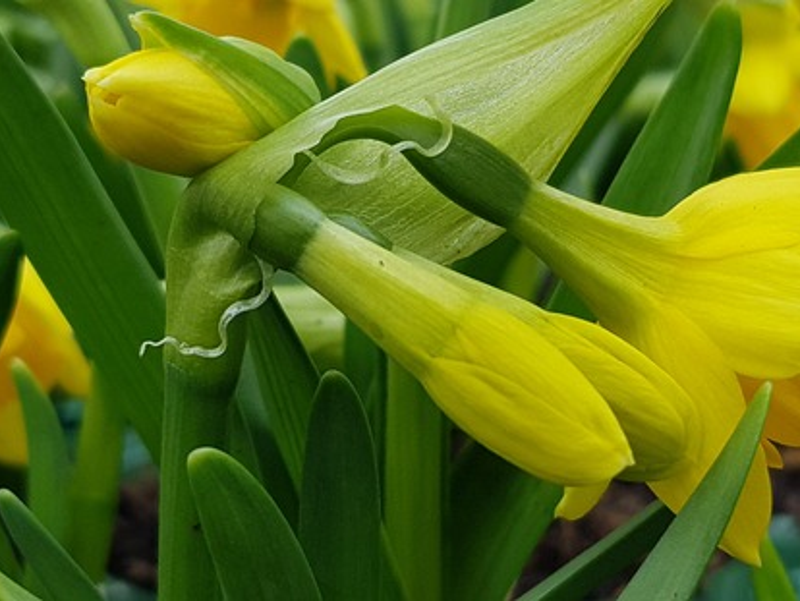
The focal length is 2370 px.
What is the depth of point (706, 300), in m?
0.244
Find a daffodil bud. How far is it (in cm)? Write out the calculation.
Location: (453, 346)
Edge pixels: (263, 207), (619, 470)
Span in the image = √((619 - 263)² + (470 - 207)²) = 443 px
Real span ≈ 4.3 cm
Distance from the camera = focal length × real span / span in the image = 2370 × 4.3 / 443 = 23.0 cm
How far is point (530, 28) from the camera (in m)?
0.254
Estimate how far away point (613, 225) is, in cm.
24.6
